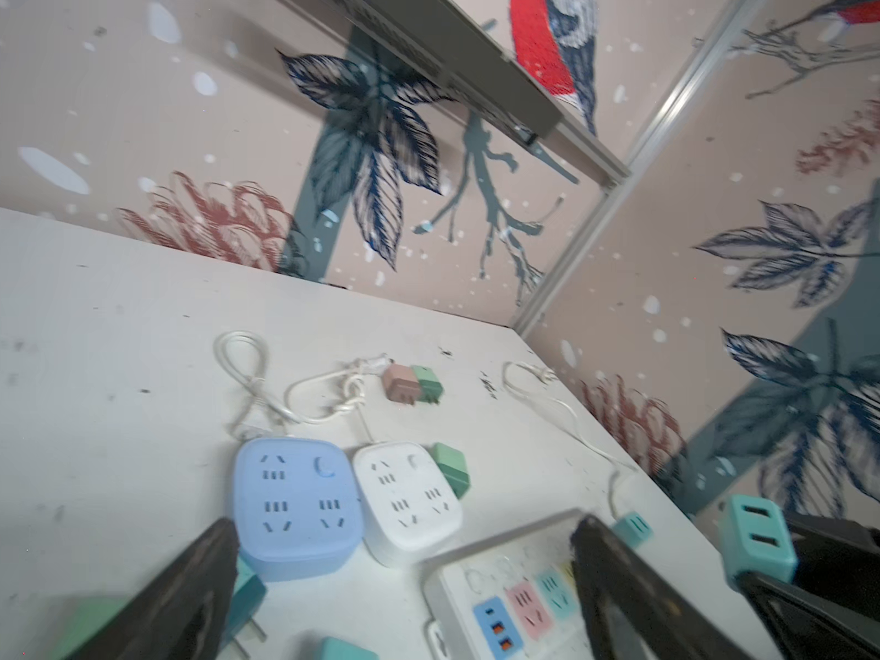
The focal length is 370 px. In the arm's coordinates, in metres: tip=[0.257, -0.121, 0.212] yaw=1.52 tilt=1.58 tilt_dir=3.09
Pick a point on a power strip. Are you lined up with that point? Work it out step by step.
Power strip: pixel (502, 597)
Spot straight below the gripper: below the image
Error right in the image: about 0.182 m
Error up in the image: about 0.116 m
Image right, in the arm's axes = (cos(yaw), sin(yaw)) = (cos(1.52), sin(1.52)) = (0.051, 0.999)
Image up, in the arm's axes = (-sin(yaw), cos(yaw)) = (-0.999, 0.051)
Move = error right * image right + error up * image up = 0.182 * (0.051, 0.999) + 0.116 * (-0.999, 0.051) = (-0.107, 0.188) m
Goal = tip + move = (0.257, -0.121) + (-0.107, 0.188) = (0.150, 0.067) m
Distance to move = sqrt((-0.107)^2 + 0.188^2) = 0.216 m
Lined up (within 0.02 m)? 0.216 >= 0.02, so no
